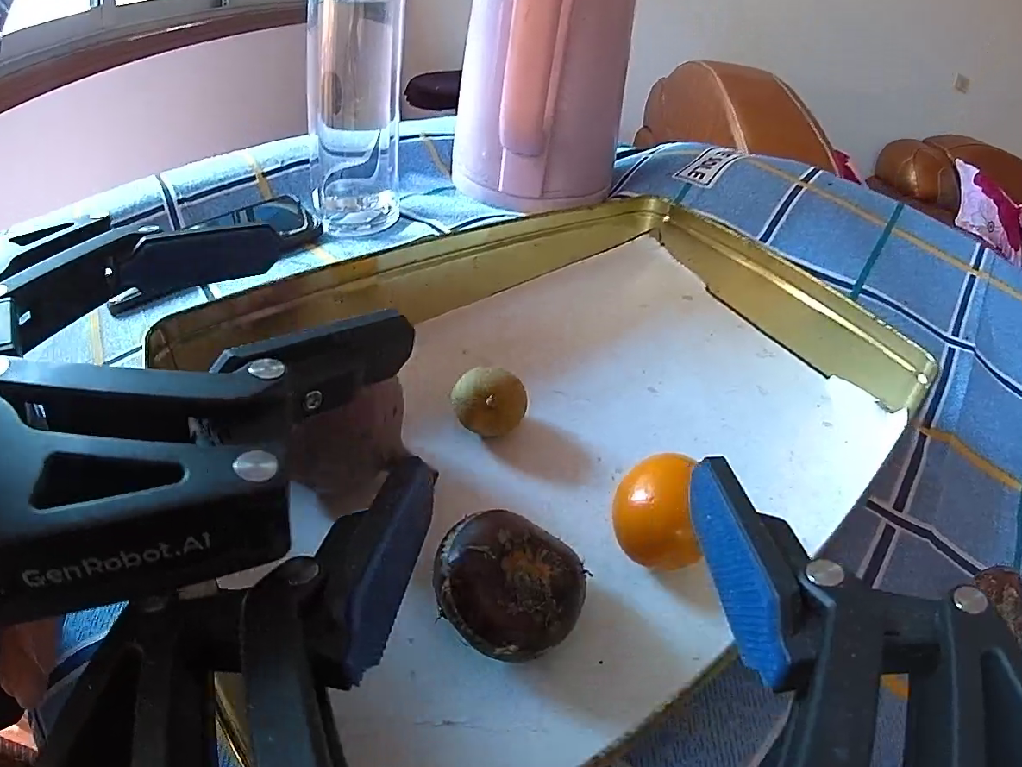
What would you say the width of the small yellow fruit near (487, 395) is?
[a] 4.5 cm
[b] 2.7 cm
[b]
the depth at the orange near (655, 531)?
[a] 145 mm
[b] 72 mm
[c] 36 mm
[a]
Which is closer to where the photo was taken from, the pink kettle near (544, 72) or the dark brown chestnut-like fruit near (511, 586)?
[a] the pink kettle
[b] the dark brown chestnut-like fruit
[b]
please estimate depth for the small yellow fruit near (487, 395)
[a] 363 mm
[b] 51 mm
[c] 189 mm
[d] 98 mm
[c]
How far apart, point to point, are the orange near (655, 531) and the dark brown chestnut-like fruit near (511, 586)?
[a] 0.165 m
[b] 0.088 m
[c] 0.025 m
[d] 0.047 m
[d]
